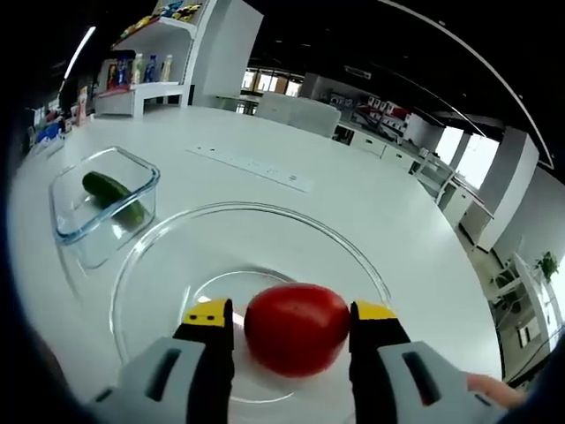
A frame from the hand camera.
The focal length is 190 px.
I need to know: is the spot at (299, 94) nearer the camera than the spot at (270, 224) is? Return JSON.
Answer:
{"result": false}
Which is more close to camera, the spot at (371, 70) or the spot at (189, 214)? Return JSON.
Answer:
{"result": "spot at (189, 214)"}
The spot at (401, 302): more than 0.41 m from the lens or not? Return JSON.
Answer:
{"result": false}
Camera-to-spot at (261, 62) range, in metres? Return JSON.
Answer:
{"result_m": 4.795}
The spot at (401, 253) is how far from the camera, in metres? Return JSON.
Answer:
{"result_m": 0.256}
